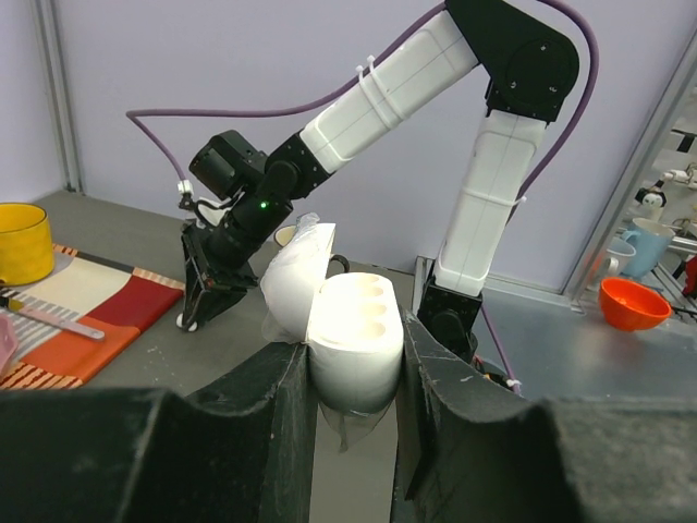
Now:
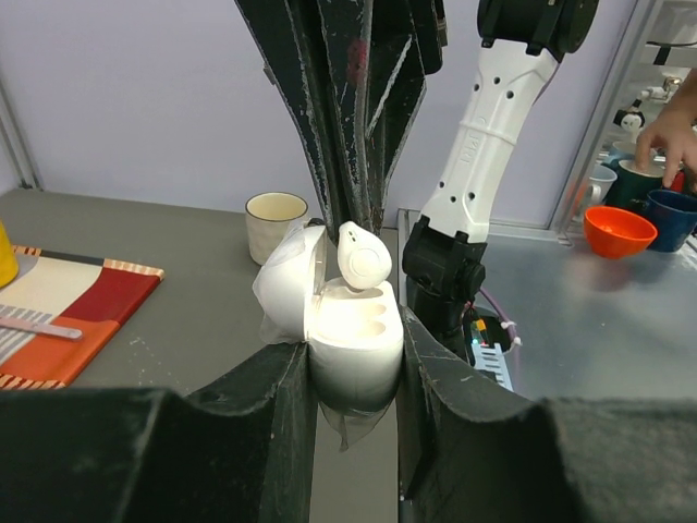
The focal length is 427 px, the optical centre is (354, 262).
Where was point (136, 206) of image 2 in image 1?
[170, 221]
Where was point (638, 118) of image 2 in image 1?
[660, 198]
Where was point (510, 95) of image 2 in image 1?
moved
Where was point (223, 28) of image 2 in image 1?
[277, 71]
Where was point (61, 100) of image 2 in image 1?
[118, 117]
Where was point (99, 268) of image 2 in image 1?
[128, 275]
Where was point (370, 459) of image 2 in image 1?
[365, 498]
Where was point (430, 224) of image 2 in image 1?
moved
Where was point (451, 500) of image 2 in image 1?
on the gripper
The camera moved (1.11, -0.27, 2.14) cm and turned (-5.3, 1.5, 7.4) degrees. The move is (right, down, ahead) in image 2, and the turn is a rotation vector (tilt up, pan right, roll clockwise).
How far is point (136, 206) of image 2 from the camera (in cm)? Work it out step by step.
Same point in image 1: (170, 221)
Lens distortion: small
Without the rotation = (170, 221) rotated by (5.3, -1.5, -7.4) degrees = (148, 206)
Shift in x = 148 − 136 = 12 px
Pixels from centre = 148 − 354 = -206 px
Depth = (focal length × move right − pixels from centre × move ahead) ÷ shift = (427 × 1.11 − (-206) × 2.14) ÷ 12 = (473.97 − (-440.84)) ÷ 12 = 914.81 ÷ 12 = 76.2 cm
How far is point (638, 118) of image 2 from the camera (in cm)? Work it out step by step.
Same point in image 1: (660, 198)
Lens distortion: small
Without the rotation = (660, 198) rotated by (5.3, -1.5, -7.4) degrees = (637, 120)
Shift in y = 120 − 118 = 2 px, too small to triangulate
Estimated depth ≈ 104.7 cm
